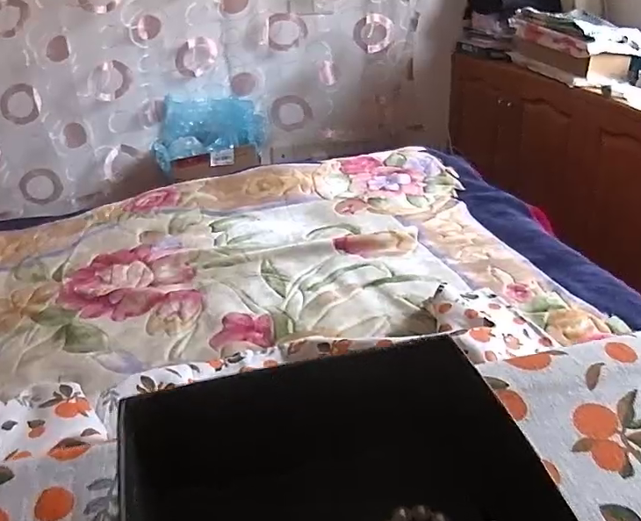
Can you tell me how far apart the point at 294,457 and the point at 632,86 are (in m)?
1.730

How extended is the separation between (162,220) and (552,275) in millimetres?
804

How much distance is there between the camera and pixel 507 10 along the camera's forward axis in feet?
5.789

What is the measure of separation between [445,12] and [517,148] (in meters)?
0.643

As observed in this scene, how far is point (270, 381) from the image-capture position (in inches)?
7.38

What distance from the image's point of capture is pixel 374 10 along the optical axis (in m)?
1.874

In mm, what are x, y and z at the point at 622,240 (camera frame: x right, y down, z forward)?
(872, -103, 1415)

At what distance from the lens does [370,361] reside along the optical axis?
19.5 cm

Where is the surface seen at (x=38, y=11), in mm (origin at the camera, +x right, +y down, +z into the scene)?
(-920, -898, 1510)

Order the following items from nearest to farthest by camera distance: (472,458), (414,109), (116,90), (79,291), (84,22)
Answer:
(472,458), (79,291), (84,22), (116,90), (414,109)

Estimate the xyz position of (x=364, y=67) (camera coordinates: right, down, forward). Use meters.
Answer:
(0.159, -0.742, 1.959)

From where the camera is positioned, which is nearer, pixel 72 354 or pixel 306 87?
pixel 72 354

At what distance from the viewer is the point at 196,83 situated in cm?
185.5

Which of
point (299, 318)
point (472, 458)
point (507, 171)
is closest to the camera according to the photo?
point (472, 458)

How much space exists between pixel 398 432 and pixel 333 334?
1.821 feet

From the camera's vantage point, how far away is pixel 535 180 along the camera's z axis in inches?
69.25

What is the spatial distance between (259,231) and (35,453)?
0.689 m

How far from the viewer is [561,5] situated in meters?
1.765

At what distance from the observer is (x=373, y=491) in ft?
0.652

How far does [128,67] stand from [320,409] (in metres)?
1.834

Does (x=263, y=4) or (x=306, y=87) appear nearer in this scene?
(x=263, y=4)

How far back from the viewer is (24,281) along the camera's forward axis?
983mm

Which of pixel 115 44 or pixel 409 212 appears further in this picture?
pixel 115 44
